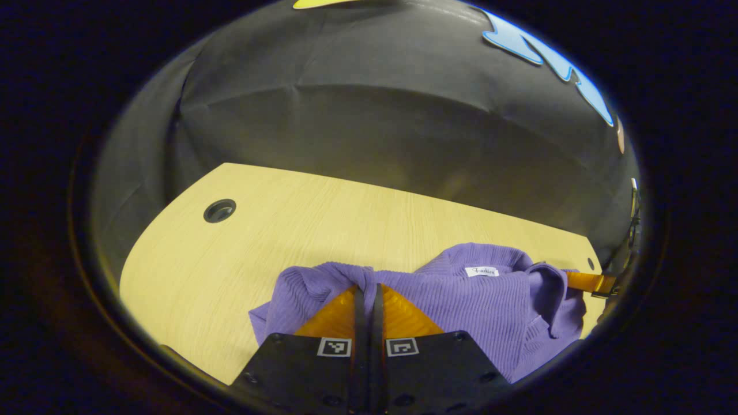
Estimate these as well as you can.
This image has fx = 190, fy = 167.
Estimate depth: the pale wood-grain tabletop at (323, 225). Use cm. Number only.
21.5
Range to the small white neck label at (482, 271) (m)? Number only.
0.175
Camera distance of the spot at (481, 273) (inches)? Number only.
6.8
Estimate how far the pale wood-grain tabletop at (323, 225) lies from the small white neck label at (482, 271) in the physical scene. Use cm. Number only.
20.0
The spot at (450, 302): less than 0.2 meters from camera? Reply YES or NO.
YES.
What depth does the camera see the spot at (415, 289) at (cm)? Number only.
13.4
